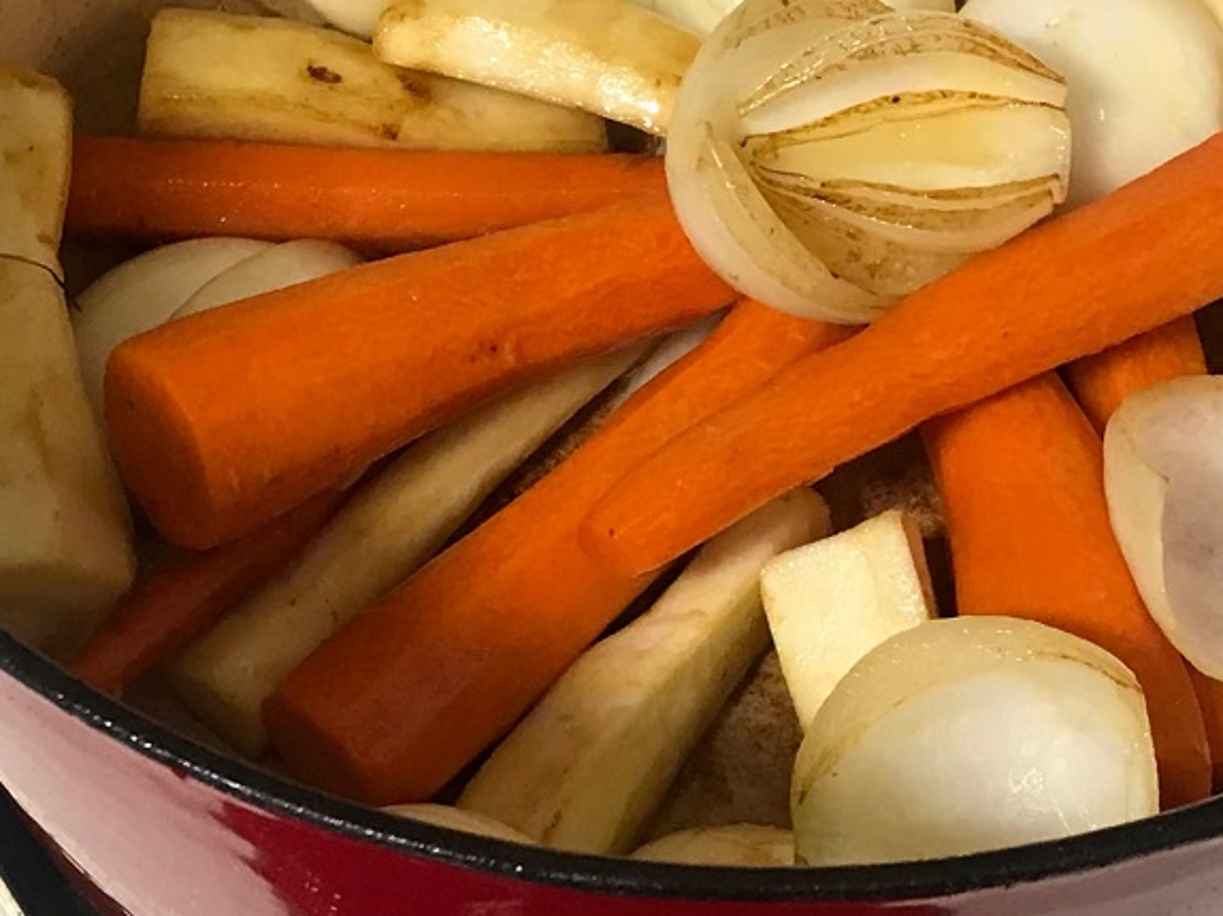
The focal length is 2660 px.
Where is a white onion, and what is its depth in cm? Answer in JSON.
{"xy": [972, 744], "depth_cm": 39.4}
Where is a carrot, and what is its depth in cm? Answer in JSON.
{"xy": [985, 335], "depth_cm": 45.8}
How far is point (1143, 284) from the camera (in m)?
0.464
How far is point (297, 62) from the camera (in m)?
0.495
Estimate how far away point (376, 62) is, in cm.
49.9
